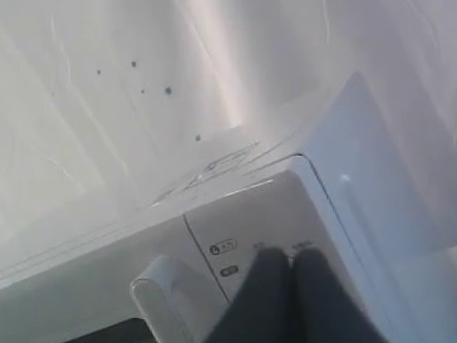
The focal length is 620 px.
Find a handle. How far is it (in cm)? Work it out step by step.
Pixel: (166, 315)
Opposite edges: (151, 331), (205, 277)
Size in the image = sqrt((205 - 151)^2 + (331 - 277)^2) = 76 px
Physical size: about 4.6 cm
Distance from the camera = focal length * physical size / size in the image = 620 * 4.6 / 76 = 37.5 cm
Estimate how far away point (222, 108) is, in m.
0.848
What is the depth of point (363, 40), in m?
0.780
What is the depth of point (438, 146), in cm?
79.5
